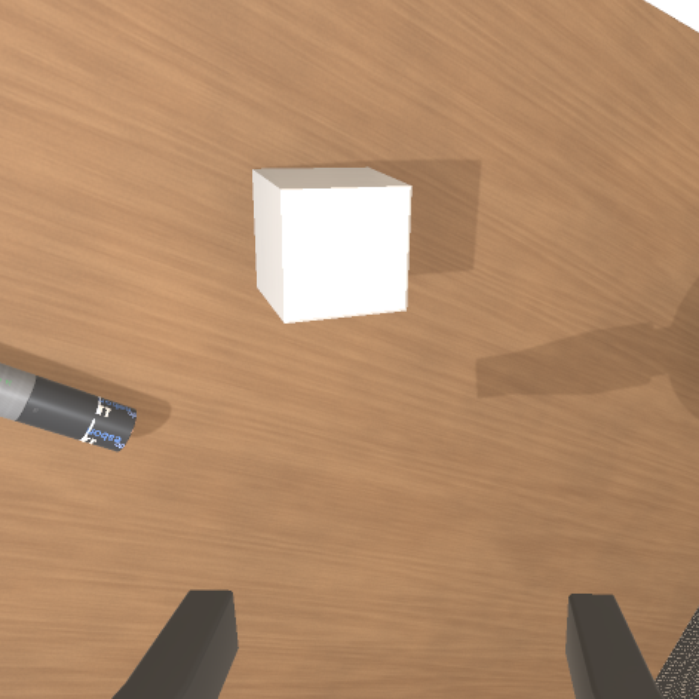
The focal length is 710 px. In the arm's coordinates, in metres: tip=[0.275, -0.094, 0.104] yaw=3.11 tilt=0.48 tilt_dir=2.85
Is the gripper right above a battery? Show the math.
Battery: pixel (37, 401)
Spot straight below the gripper: (260, 377)
Offset right in the picture ≈ -0.066 m
Offset up in the picture ≈ 0.013 m, after correcting for the viewing angle (in raw pixels, the point is below the landing spot)
Picture right, in the arm's axes = (cos(yaw), sin(yaw)) = (cos(3.11), sin(3.11)) = (-1.000, 0.032)
Picture up, in the arm's axes = (-sin(yaw), cos(yaw)) = (-0.032, -1.000)
Move = offset right · picture right + offset up · picture up = -0.066 · (-1.000, 0.032) + 0.013 · (-0.032, -1.000) = (0.066, -0.015) m
New position = tip + move = (0.275, -0.094) + (0.066, -0.015) = (0.341, -0.109) m
Distance to move = √(0.066² + (-0.015)²) = 0.068 m
Lined up (within 0.02 m)? 0.068 ≥ 0.02, so no
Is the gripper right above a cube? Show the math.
Cube: pixel (331, 242)
Spot straight below the gripper: (260, 377)
Offset right in the picture ≈ 0.016 m
Offset up in the picture ≈ 0.056 m
Picture right, in the arm's axes = (cos(yaw), sin(yaw)) = (cos(3.11), sin(3.11)) = (-1.000, 0.032)
Picture up, in the arm's axes = (-sin(yaw), cos(yaw)) = (-0.032, -1.000)
Move = offset right · picture right + offset up · picture up = 0.016 · (-1.000, 0.032) + 0.056 · (-0.032, -1.000) = (-0.018, -0.055) m
New position = tip + move = (0.275, -0.094) + (-0.018, -0.055) = (0.257, -0.149) m
Distance to move = √((-0.018)² + (-0.055)²) = 0.058 m
Lined up (within 0.02 m)? 0.058 ≥ 0.02, so no
